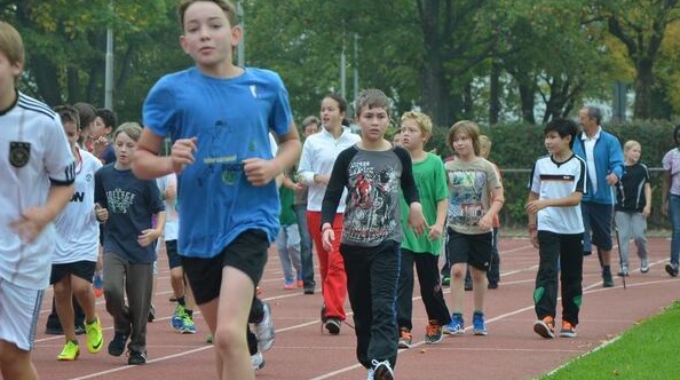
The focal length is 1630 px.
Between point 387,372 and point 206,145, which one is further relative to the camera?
point 387,372

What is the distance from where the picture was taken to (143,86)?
70951 mm

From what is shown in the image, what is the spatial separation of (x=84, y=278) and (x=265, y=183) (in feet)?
17.8

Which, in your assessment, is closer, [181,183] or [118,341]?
[181,183]

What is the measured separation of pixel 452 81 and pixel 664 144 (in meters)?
19.7

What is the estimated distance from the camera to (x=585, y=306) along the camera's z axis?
17641 mm

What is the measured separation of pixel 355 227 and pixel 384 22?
37820 millimetres

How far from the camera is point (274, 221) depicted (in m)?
7.67

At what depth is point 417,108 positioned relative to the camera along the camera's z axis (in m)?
70.5

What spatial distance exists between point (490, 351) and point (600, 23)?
141 feet

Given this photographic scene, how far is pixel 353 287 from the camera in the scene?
10719mm

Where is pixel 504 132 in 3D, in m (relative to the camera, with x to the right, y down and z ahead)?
(4.00, -1.41, 39.78)

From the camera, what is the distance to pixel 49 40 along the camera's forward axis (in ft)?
175

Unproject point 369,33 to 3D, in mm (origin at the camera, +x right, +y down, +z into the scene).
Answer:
(862, -4616, 48260)

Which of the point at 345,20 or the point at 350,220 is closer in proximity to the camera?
the point at 350,220

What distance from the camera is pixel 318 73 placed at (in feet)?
225

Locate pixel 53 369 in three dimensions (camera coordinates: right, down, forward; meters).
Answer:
(-2.11, 1.32, 12.03)

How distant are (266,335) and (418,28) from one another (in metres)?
39.7

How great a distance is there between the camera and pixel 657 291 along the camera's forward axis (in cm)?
1988

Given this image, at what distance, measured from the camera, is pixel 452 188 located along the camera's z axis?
47.8 ft

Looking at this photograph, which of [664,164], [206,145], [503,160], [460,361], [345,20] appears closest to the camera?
[206,145]

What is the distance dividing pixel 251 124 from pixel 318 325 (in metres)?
8.37

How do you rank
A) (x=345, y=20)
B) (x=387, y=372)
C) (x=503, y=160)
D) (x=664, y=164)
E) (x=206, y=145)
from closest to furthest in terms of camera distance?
(x=206, y=145) → (x=387, y=372) → (x=664, y=164) → (x=503, y=160) → (x=345, y=20)
